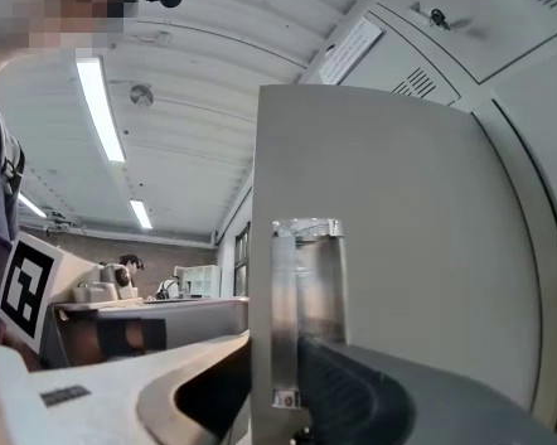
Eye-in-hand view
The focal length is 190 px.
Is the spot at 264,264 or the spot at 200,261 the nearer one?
Going with the spot at 264,264.
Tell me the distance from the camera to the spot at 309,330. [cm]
9.7 centimeters, roughly.
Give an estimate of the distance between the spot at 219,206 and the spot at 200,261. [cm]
Straight line: 173.9 centimeters.
